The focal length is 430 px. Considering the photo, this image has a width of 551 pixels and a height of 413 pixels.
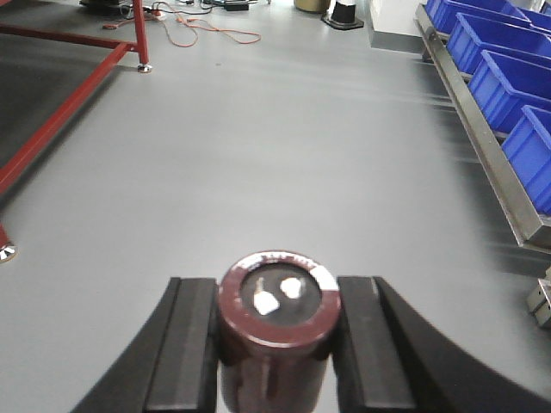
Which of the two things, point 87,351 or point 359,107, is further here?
point 359,107

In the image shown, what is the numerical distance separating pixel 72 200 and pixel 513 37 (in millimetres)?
2166

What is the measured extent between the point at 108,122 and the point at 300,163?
0.903m

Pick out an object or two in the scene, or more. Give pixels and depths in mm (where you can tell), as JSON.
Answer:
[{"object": "dark maroon cylinder", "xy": [277, 301], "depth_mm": 111}, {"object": "shelf rail", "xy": [482, 158]}, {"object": "blue bins", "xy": [508, 60], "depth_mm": 1788}]

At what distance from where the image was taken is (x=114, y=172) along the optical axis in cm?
172.1

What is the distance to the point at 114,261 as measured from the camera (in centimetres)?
140.1

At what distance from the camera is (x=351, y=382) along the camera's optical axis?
96 millimetres

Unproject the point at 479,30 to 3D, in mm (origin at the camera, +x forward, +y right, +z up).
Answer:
(2153, 1023, 812)

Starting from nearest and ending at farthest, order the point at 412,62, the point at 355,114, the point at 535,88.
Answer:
1. the point at 535,88
2. the point at 355,114
3. the point at 412,62

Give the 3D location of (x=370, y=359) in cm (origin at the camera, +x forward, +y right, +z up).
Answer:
(9.9, 2.2, -3.9)

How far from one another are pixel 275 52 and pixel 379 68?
0.651 metres

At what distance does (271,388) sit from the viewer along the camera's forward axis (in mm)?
112

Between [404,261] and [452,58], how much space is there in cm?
116.8

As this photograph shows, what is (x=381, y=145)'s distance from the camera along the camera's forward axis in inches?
80.44

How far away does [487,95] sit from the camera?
1.686 m

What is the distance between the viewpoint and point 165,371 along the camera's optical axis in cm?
8.9

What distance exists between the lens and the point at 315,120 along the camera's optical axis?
2149 millimetres

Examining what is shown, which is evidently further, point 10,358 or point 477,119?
point 477,119
